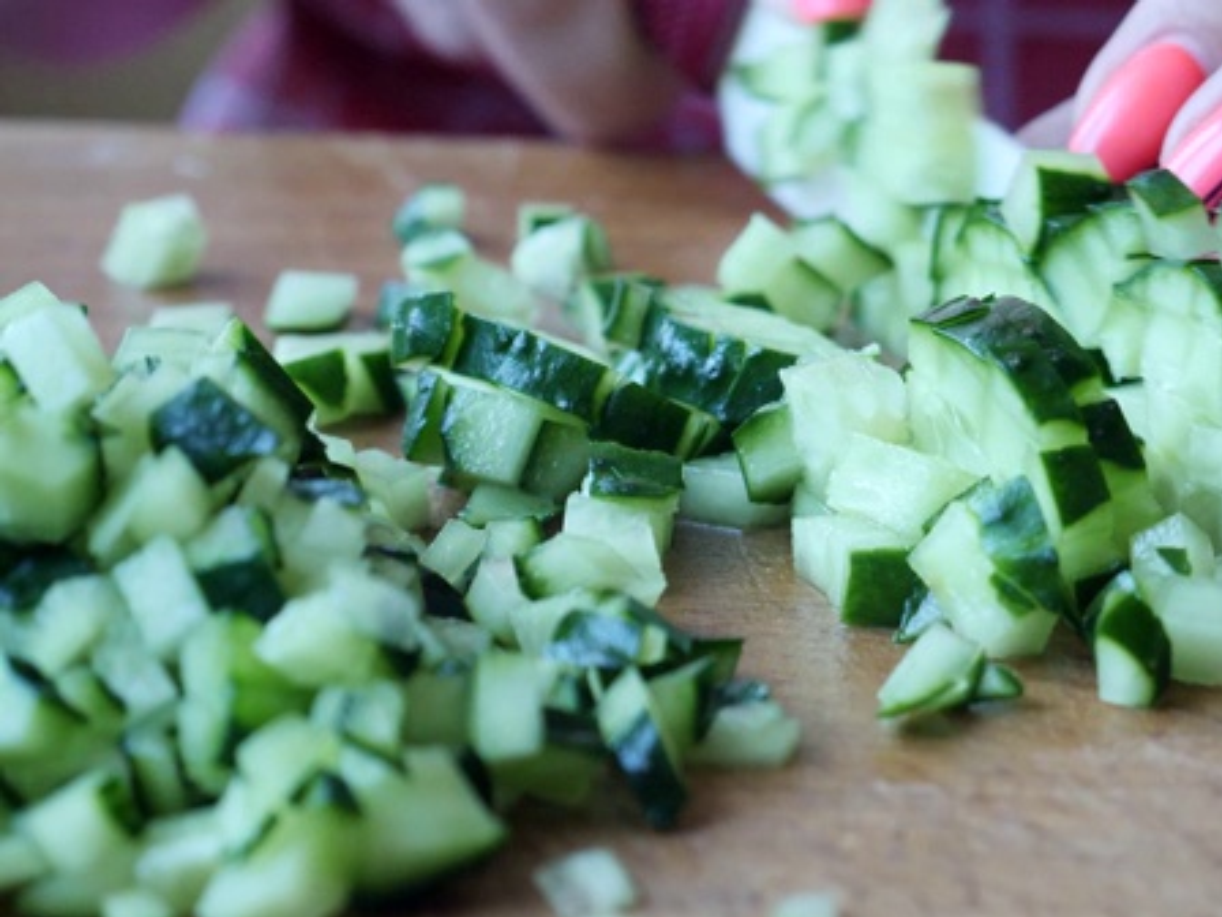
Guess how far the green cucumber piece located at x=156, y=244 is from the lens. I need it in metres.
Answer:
0.359 m.
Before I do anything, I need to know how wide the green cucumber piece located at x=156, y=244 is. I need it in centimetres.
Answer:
Maybe 1.2 cm.
